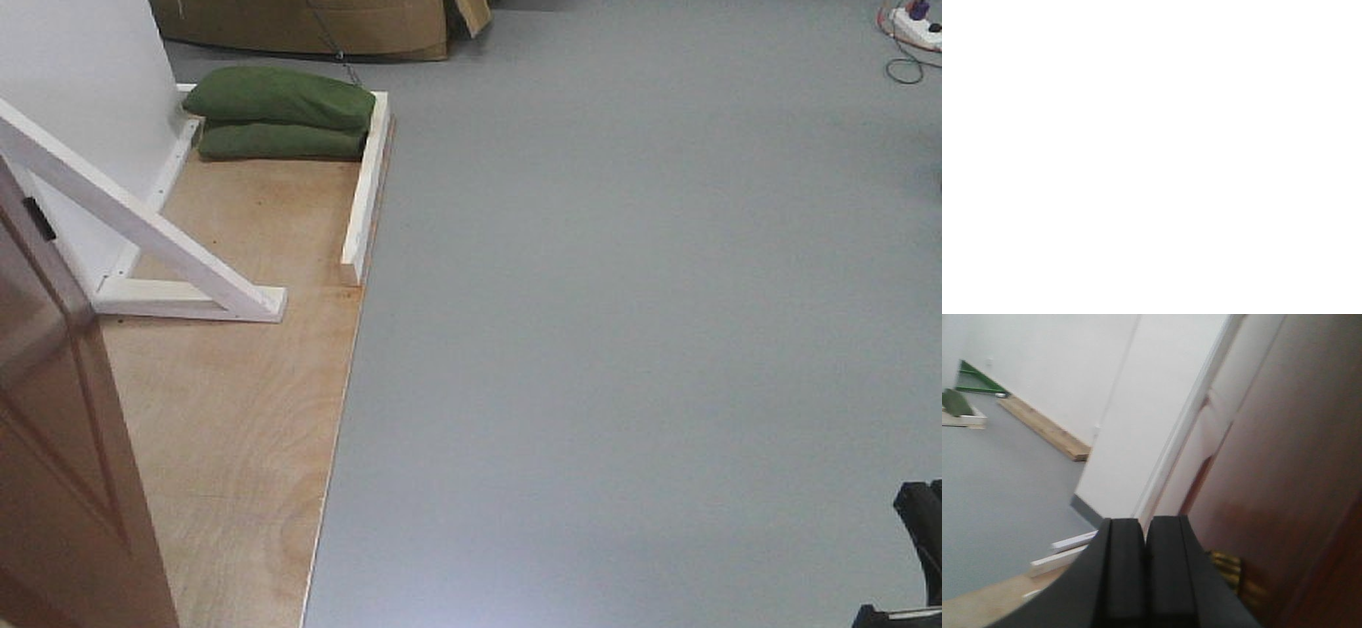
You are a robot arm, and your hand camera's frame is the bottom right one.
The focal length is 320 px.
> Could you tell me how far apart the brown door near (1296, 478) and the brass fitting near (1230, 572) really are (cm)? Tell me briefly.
7.2 cm or so.
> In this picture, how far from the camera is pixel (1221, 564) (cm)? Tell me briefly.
Maybe 21.2 cm.
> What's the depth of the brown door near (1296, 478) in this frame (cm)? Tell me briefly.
Roughly 17.6 cm.
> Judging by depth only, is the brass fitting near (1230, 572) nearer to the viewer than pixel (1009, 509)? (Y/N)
Y
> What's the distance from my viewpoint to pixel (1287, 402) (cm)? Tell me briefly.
About 22.8 cm from the camera.
